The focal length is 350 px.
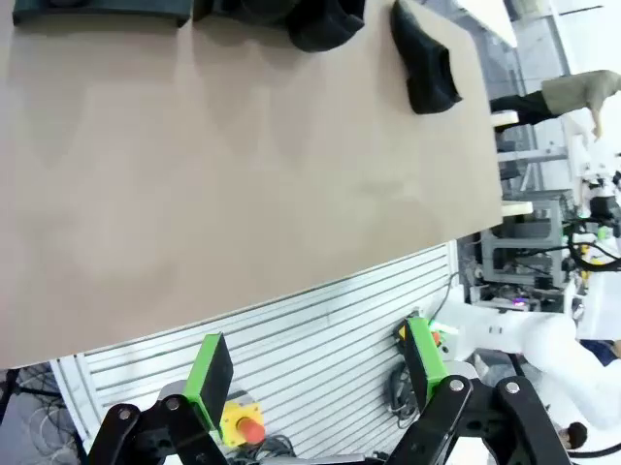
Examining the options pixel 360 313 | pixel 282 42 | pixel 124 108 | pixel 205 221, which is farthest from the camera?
pixel 360 313

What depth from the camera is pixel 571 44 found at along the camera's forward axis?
2.656m

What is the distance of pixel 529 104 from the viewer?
2187 millimetres

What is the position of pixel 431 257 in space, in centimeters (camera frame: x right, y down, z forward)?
(33.4, 5.3, 95.0)

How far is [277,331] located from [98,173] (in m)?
0.435

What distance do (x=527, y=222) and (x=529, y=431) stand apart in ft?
9.795

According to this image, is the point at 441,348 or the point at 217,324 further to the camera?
the point at 441,348

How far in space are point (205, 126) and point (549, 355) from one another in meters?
0.828

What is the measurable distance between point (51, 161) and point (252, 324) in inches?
17.04

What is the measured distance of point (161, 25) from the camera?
368 mm

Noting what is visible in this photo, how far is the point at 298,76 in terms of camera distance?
503 millimetres

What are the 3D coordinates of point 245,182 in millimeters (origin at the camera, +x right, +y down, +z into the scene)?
(-88, -73, 456)

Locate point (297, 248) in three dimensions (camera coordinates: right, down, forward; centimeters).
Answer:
(-2.1, 1.5, 51.0)

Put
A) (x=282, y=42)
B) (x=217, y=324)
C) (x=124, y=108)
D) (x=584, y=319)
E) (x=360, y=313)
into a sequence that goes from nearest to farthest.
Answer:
(x=124, y=108), (x=282, y=42), (x=217, y=324), (x=360, y=313), (x=584, y=319)

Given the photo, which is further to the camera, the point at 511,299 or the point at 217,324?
the point at 511,299

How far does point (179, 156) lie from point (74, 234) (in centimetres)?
15.7

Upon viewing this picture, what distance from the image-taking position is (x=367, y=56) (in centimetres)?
59.5

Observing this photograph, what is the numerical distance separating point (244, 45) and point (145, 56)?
0.147 metres

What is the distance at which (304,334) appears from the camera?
0.688 m

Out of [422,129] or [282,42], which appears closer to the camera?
[282,42]

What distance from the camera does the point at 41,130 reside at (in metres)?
0.293

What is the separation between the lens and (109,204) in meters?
0.350

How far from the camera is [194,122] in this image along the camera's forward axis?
0.408 m
